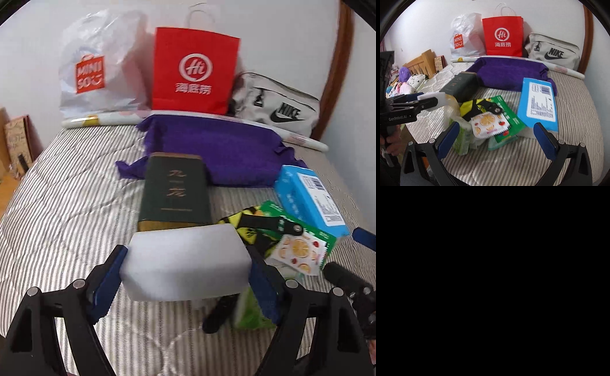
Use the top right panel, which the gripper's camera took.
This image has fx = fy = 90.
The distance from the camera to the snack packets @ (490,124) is 15.2cm.
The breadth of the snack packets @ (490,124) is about 6.5cm.
